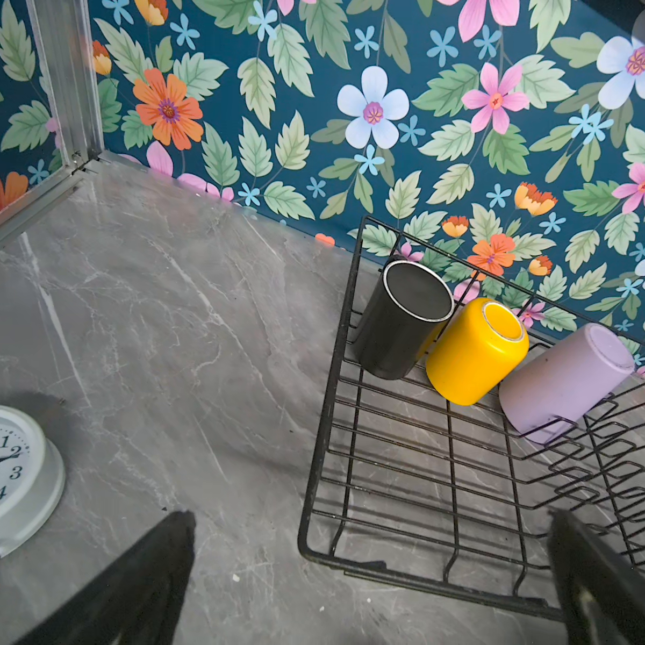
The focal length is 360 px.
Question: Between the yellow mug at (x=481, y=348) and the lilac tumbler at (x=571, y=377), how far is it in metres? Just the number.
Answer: 0.103

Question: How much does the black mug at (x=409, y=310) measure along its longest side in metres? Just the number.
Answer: 0.122

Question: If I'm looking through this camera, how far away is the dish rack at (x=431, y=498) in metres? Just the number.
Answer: 0.366

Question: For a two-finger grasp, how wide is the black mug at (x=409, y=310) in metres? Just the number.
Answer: 0.076

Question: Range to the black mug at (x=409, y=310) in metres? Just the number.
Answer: 0.338

